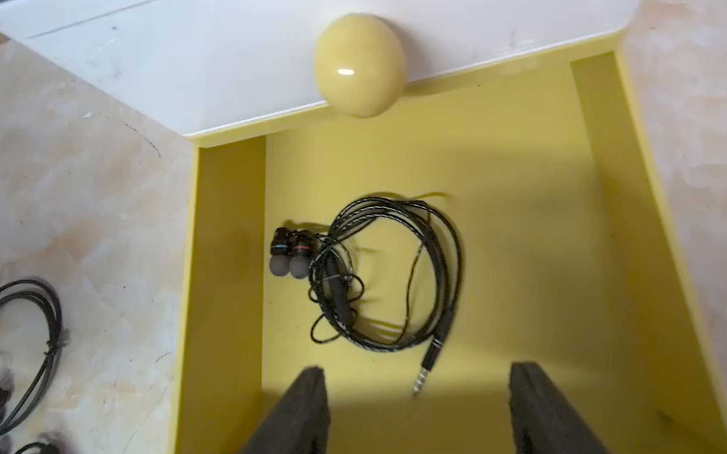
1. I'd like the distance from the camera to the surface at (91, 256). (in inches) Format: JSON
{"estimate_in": 11.0}
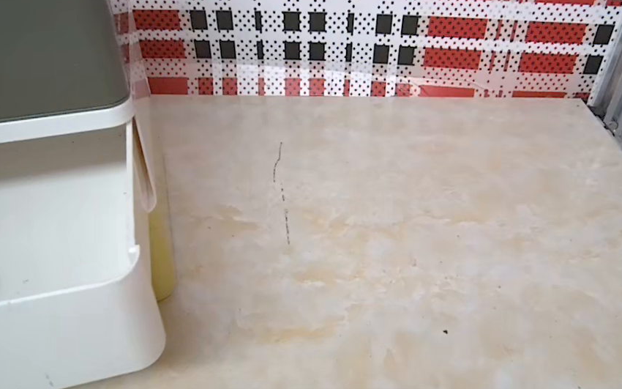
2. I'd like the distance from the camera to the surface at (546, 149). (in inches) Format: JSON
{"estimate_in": 20.3}
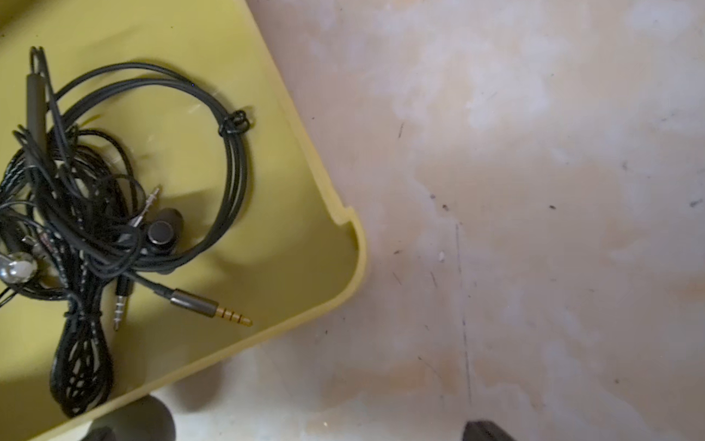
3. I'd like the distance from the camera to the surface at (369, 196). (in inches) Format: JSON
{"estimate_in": 5.8}
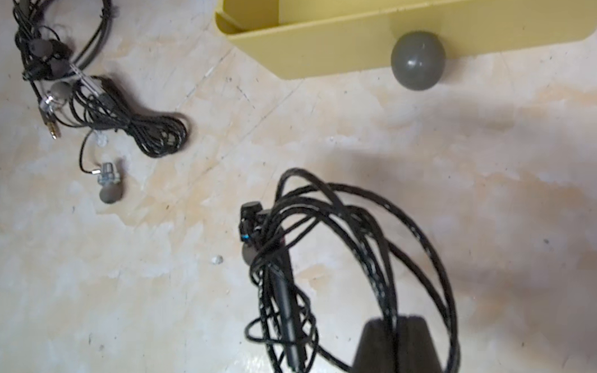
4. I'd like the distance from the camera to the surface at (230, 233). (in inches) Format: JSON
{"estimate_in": 9.7}
